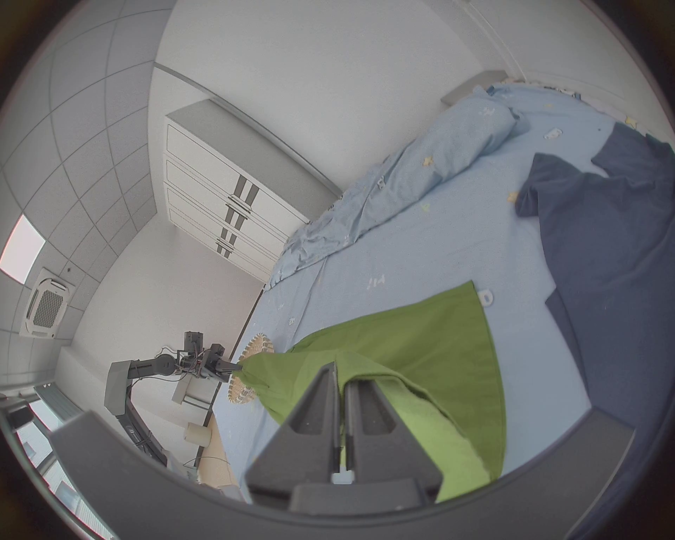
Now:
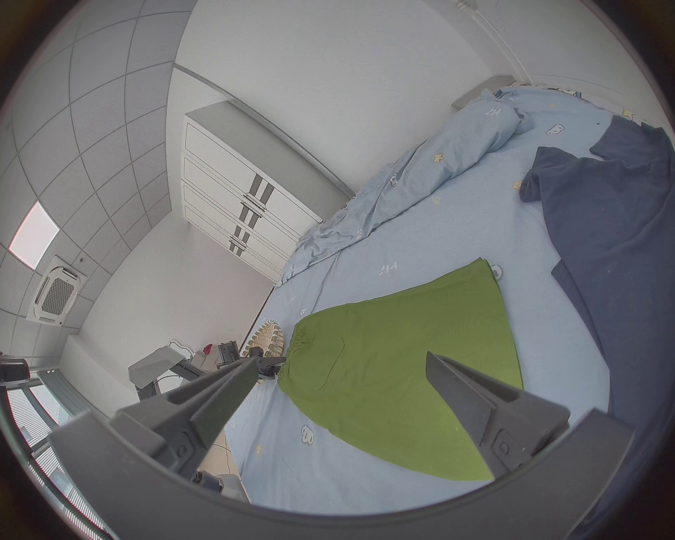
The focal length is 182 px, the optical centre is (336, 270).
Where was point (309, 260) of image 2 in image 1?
[297, 264]
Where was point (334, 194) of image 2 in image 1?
[321, 193]
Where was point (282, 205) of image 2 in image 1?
[267, 206]
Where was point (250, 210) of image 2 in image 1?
[236, 212]
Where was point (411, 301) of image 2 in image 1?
[398, 322]
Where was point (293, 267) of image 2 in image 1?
[280, 271]
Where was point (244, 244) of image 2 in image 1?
[231, 245]
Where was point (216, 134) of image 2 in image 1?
[198, 135]
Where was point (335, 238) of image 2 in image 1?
[322, 243]
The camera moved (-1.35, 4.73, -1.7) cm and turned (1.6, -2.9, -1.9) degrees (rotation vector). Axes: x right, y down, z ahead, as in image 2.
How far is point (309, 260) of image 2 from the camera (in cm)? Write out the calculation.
Same point in image 1: (297, 264)
Lens distortion: small
With the camera's turn undone = (297, 264) rotated by (-1.6, 2.9, 1.9) degrees = (307, 268)
Parallax in y = 268 − 260 = 8 px, too small to triangulate
Depth by eye ≈ 98.0 cm
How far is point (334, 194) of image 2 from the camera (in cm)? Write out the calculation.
Same point in image 1: (321, 193)
Lens distortion: small
With the camera's turn undone = (321, 193) rotated by (-1.6, 2.9, 1.9) degrees = (333, 199)
Parallax in y = 199 − 194 = 5 px, too small to triangulate
Depth by eye ≈ 163.3 cm
